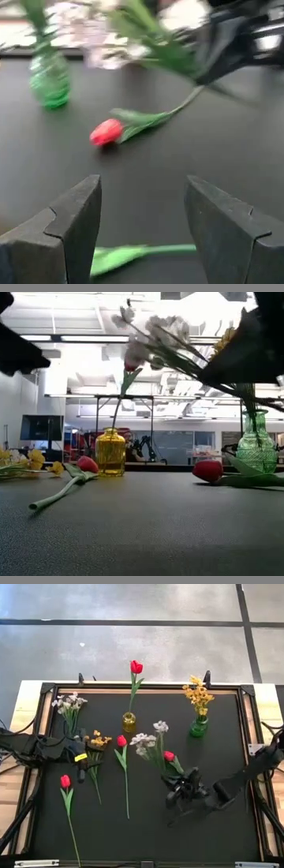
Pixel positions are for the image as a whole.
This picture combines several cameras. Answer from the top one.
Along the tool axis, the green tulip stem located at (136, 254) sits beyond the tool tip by 4.0 inches.
